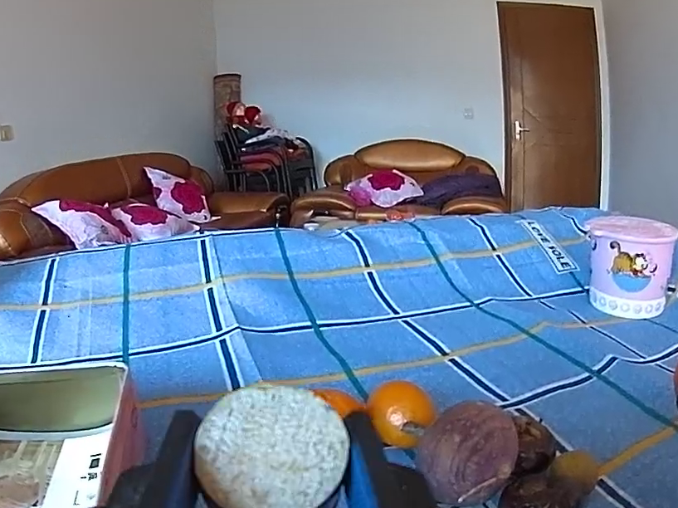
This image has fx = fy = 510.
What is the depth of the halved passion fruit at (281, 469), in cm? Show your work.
Actual size ≈ 3.2 cm
Edge pixels: (194, 458), (343, 477)
Size in pixels = √((343 − 194)² + (477 − 458)²) = 150 px
Distance from the camera = focal length × actual size ÷ size in pixels = 510 × 3.2 ÷ 150 = 10.9 cm
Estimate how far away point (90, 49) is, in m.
2.985
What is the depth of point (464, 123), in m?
3.888
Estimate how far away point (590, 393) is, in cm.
27.9
